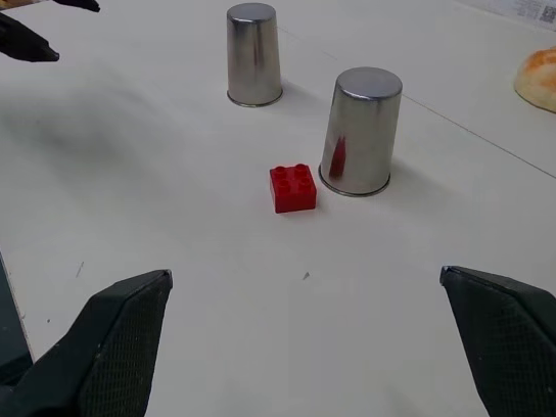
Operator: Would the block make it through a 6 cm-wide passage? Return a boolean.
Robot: True
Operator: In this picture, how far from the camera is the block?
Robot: 29.2 cm.
